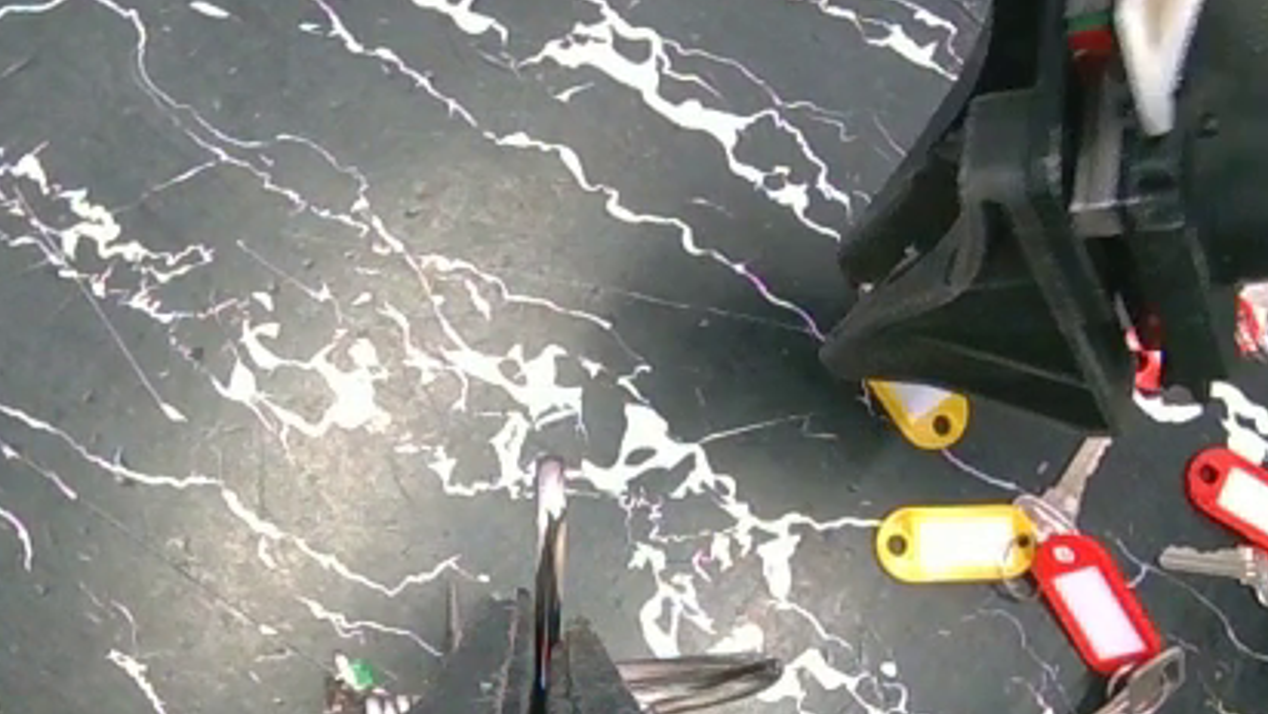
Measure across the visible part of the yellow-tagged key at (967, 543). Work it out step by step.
Physical span ≈ 4.8 cm
Edge pixels: (878, 543), (1035, 543)
Apparent span = 1035 - 878 = 157 px
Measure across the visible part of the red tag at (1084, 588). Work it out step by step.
Physical span ≈ 4.3 cm
Edge pixels: (1055, 540), (1132, 666)
Apparent span = √((1132 - 1055)² + (666 - 540)²) = 148 px
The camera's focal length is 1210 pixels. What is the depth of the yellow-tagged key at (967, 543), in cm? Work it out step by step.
Distance from the camera = focal length · physical span / apparent span = 1210 · 4.8 / 157 = 37.0 cm
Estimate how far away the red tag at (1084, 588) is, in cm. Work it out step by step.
Distance from the camera = focal length · physical span / apparent span = 1210 · 4.3 / 148 = 35.2 cm
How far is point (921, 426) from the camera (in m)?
0.356
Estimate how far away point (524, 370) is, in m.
0.339
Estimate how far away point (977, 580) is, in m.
0.351
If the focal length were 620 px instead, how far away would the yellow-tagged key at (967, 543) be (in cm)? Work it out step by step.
Distance from the camera = focal length · physical span / apparent span = 620 · 4.8 / 157 = 19.0 cm
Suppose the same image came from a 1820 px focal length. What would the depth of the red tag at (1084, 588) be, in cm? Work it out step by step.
Distance from the camera = focal length · physical span / apparent span = 1820 · 4.3 / 148 = 52.9 cm
